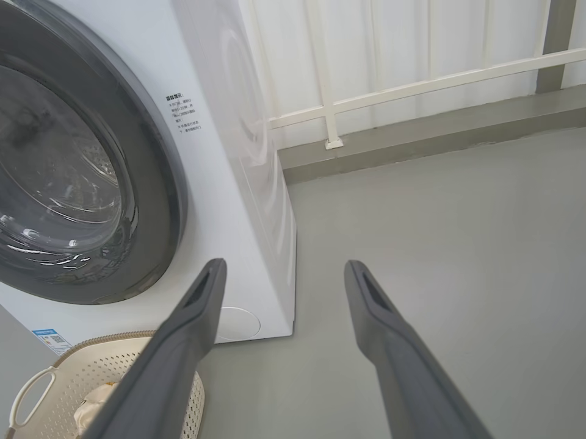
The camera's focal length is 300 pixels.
Now find how far the spot at (x=499, y=358) is from the spot at (x=460, y=249). Answer in millimetres. Answer: 259 mm
How far is the spot at (x=450, y=308) located from the spot at (x=42, y=419) (millimetres)? Answer: 718 mm
Ranking the spot at (x=42, y=419) and the spot at (x=460, y=249) by distance from the camera, which comes out farther? Answer: the spot at (x=460, y=249)
